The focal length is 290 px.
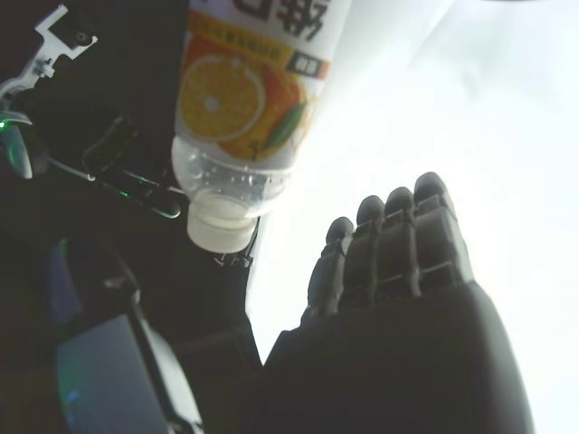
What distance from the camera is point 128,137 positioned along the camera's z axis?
0.312 m
